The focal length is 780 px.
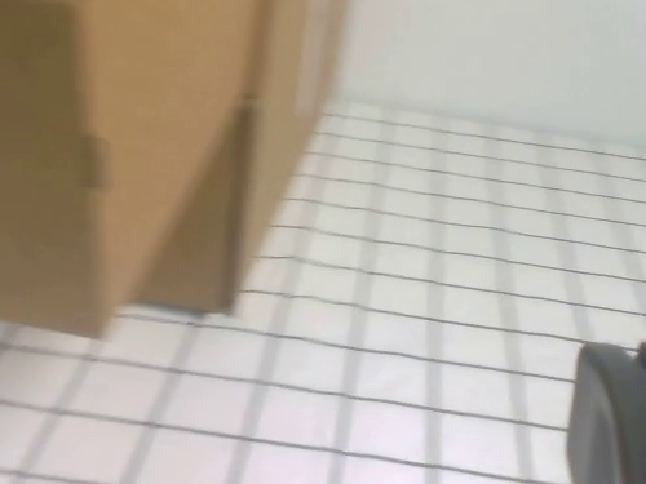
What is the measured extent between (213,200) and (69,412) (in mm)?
130

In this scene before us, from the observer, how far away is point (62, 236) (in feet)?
0.773

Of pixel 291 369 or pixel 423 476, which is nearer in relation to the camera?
pixel 423 476

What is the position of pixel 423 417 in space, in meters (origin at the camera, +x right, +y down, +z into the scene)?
(0.054, 0.095, 0.419)

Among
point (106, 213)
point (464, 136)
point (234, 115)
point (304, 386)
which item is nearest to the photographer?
point (106, 213)

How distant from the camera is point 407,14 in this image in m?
0.701

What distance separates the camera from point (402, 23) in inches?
27.83

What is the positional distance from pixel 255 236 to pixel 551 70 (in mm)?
371

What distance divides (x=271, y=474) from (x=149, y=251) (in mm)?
144

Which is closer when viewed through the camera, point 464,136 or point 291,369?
point 291,369

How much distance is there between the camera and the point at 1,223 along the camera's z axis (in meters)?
0.234

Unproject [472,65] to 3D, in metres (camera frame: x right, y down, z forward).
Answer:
(0.137, -0.163, 0.720)

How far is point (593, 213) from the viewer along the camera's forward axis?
63.0cm

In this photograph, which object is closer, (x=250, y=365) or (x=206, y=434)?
(x=206, y=434)

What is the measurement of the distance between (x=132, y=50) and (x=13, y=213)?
59 mm

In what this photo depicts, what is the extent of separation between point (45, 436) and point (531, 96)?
0.531 meters

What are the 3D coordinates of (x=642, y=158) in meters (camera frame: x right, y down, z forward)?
(0.295, -0.078, 0.724)

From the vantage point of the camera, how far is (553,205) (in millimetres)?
633

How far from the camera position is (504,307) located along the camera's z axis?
0.511m

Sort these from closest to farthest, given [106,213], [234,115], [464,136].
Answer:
[106,213] < [234,115] < [464,136]

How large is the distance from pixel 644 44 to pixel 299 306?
1.360ft

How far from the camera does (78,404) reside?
1.316 ft

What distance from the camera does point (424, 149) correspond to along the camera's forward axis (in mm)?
693
